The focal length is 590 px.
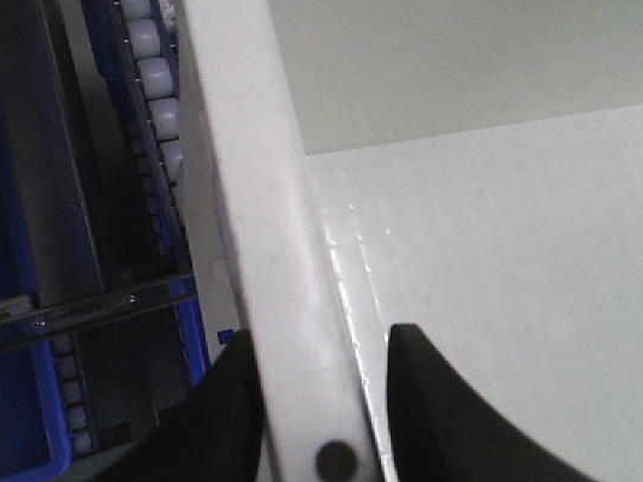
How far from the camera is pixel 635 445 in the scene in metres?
0.330

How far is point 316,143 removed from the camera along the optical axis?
1.057 ft

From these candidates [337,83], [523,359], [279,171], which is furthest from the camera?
[523,359]

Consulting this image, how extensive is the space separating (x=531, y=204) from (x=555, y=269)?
0.131 ft

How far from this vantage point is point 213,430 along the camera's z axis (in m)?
0.082

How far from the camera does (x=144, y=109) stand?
18.16 inches

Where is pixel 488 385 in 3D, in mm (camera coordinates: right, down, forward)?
(90, 78, 325)

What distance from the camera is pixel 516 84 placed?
0.320 meters

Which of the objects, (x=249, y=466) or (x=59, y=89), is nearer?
(x=249, y=466)

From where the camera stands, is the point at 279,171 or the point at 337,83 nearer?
the point at 279,171

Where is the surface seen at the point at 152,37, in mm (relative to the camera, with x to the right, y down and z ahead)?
(-132, -159, 464)

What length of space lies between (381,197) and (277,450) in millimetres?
248

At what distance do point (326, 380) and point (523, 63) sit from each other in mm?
253

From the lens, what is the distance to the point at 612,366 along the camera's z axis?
33.8cm

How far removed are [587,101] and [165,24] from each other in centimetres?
30.5

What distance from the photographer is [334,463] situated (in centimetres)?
9.2

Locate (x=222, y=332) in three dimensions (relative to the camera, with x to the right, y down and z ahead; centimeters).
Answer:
(-2.8, 2.6, 17.0)

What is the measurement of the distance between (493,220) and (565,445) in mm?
124

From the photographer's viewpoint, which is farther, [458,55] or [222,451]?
[458,55]

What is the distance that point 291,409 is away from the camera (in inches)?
3.72

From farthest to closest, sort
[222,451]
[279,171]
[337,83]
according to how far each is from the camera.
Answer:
[337,83], [279,171], [222,451]

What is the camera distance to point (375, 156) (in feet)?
1.111

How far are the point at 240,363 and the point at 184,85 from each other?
0.090 metres
